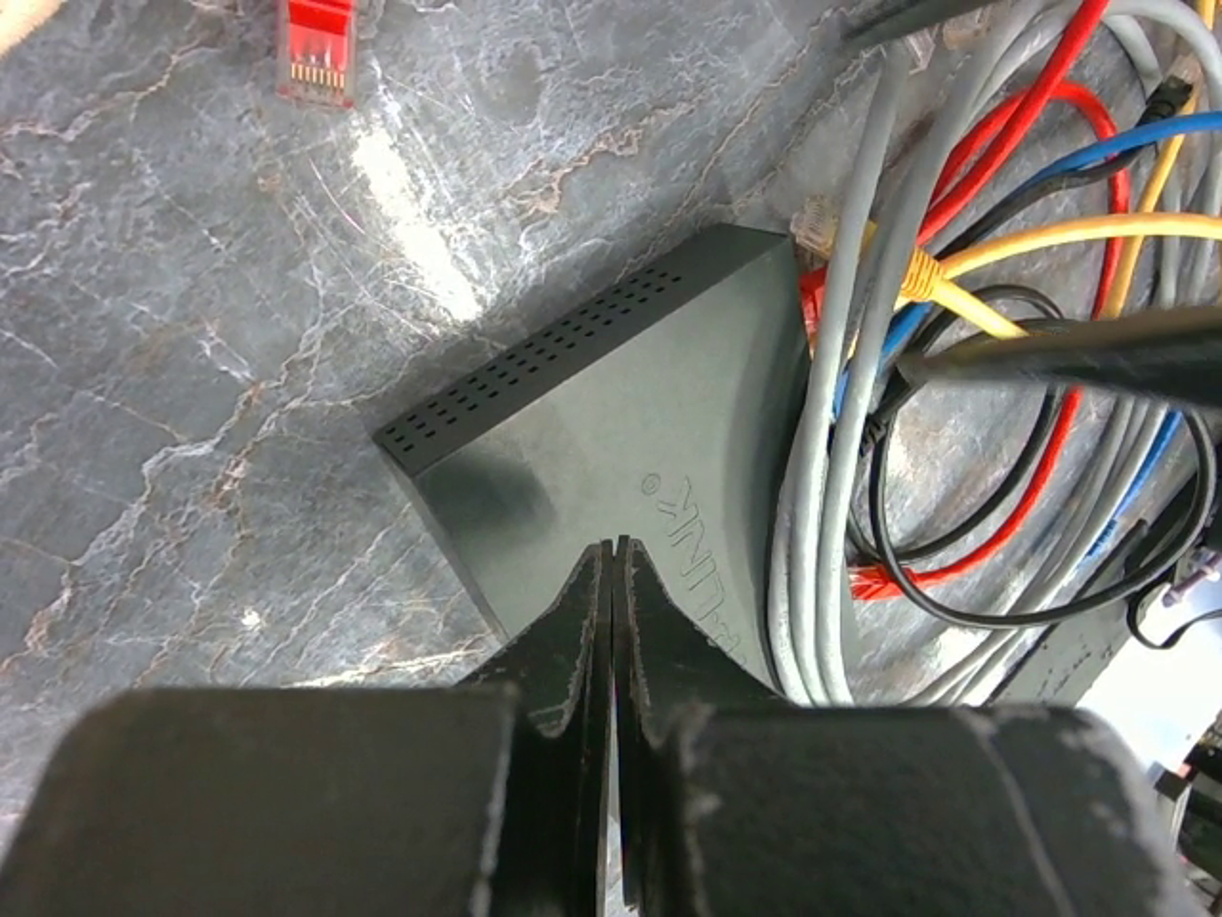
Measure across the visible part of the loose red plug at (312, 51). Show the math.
Actual size ~ 1.2 cm
Opposite edges: (278, 51), (354, 53)
Size in the image = sqrt((354 - 278)**2 + (53 - 51)**2) = 76 px
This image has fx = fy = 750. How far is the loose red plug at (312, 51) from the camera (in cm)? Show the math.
Distance = focal length * actual size / size in the image = 750 * 1.2 / 76 = 11.8 cm
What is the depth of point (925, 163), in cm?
17.9
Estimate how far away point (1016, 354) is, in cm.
15.5
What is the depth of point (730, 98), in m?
0.18
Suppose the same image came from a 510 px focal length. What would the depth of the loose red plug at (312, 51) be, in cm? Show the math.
Distance = focal length * actual size / size in the image = 510 * 1.2 / 76 = 8.1 cm
